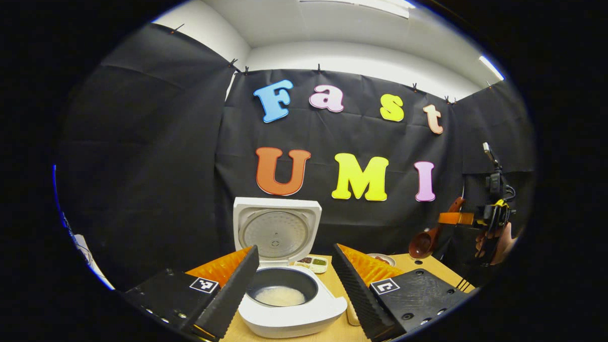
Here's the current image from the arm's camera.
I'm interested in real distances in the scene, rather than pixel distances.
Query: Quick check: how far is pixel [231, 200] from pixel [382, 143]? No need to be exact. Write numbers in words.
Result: ninety-seven centimetres
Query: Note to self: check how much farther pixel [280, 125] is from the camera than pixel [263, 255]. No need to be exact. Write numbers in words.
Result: fifty-one centimetres
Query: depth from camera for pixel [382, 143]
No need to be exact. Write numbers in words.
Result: eighty-seven centimetres
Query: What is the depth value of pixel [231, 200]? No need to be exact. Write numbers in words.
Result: eighty-five centimetres
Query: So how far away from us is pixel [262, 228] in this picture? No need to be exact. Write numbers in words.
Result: thirty-eight centimetres
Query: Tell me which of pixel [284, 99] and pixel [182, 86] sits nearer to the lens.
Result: pixel [182, 86]
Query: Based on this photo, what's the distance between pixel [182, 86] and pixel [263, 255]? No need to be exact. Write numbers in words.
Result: ninety-six centimetres
